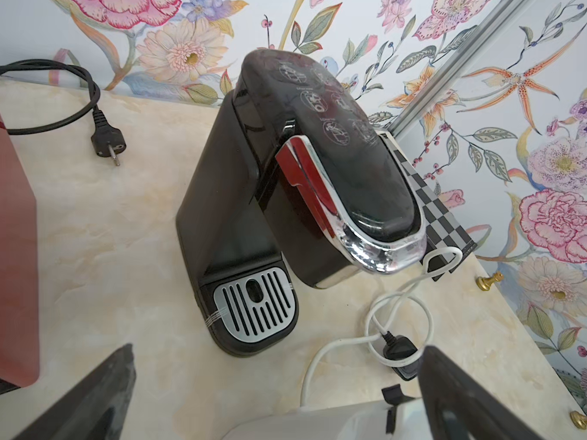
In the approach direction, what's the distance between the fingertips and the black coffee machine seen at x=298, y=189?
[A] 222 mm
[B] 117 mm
[B]
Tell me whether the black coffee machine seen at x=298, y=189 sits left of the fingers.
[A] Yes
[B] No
[B]
